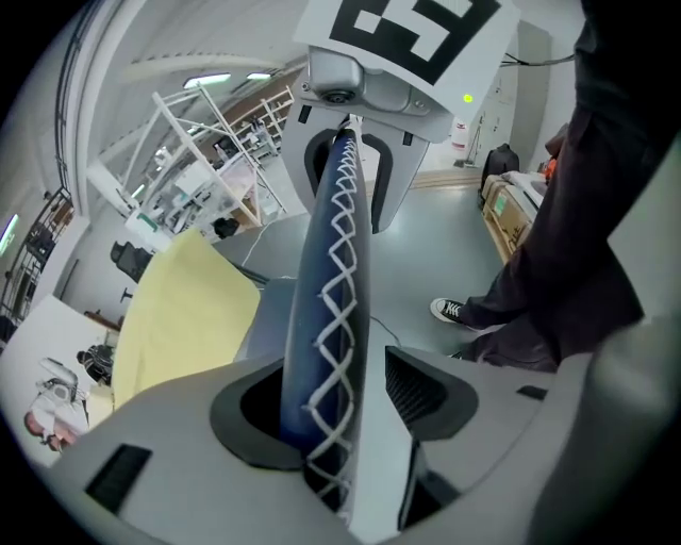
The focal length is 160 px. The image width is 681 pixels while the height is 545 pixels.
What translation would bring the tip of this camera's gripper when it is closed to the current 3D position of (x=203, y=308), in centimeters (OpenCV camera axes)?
(-52.1, 9.1, 36.5)

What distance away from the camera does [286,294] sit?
0.552m

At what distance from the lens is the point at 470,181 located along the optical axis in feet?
3.943

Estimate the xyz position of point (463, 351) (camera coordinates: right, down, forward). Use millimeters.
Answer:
(562, 387, 598)

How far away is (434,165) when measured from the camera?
181.1 centimetres

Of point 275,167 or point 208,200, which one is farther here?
point 275,167

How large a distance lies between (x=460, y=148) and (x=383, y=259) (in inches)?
88.28

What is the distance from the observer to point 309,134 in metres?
0.098

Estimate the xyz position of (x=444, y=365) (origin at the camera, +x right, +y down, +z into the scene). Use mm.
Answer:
(48, 46, 62)

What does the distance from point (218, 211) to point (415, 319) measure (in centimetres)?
210.9

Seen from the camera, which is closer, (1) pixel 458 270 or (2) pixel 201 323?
(2) pixel 201 323

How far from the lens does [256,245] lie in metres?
1.531

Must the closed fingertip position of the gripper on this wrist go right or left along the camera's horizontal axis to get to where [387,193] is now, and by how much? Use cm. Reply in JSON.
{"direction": "right", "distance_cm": 3.0}

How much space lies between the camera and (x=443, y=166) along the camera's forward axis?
1743mm

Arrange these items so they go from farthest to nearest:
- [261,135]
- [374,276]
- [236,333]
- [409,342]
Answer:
[261,135]
[374,276]
[409,342]
[236,333]

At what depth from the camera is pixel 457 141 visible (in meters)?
1.648

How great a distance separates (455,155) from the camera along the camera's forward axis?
1744 millimetres

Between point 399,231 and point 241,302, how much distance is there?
1.057m

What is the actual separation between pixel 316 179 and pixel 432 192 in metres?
1.451

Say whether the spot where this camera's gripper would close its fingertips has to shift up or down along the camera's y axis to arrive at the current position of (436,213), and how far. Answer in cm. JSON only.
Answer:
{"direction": "up", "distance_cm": 46.6}

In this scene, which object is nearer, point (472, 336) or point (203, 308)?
point (203, 308)

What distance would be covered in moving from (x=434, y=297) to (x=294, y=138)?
90.2 cm

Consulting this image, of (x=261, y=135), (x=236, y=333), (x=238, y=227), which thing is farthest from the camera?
(x=261, y=135)

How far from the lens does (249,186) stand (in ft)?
5.170

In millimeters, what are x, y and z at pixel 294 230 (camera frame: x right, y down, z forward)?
(-464, -369, 1471)

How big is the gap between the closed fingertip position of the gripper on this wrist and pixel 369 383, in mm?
762

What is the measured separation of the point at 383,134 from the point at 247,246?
184.5cm
